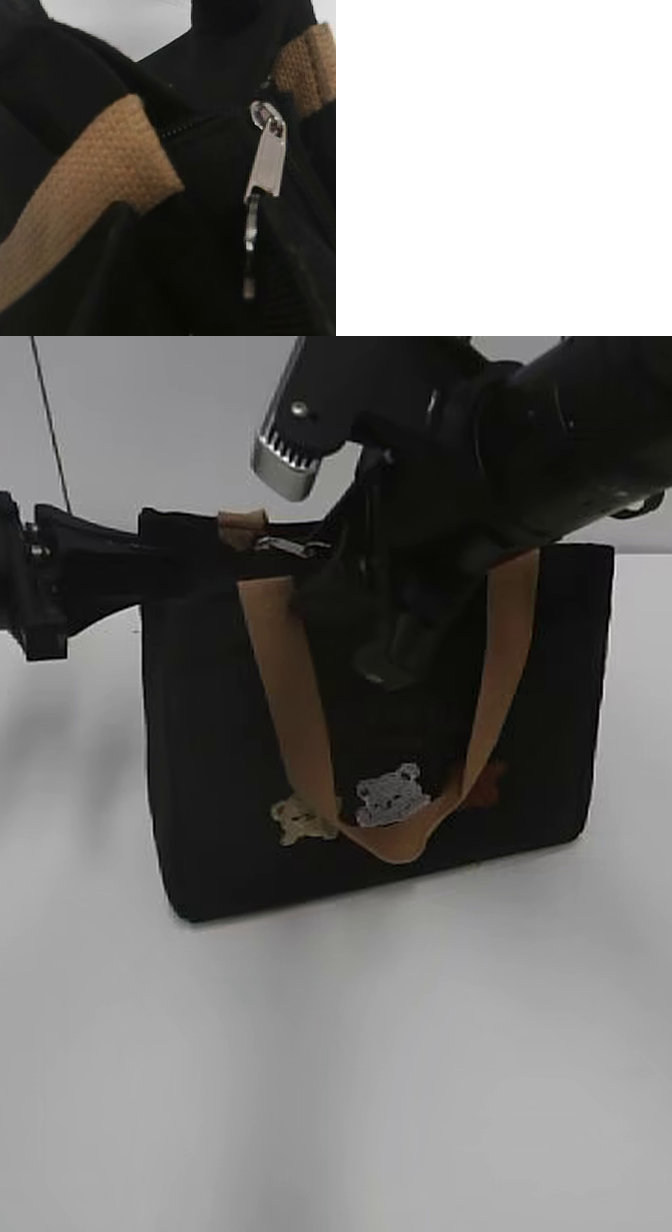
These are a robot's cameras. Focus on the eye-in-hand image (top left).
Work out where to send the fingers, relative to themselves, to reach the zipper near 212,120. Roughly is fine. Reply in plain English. Expressed in the hand's own frame, the displacement to the zipper near 212,120 is 3 millimetres right, 28 millimetres up and 10 millimetres forward.
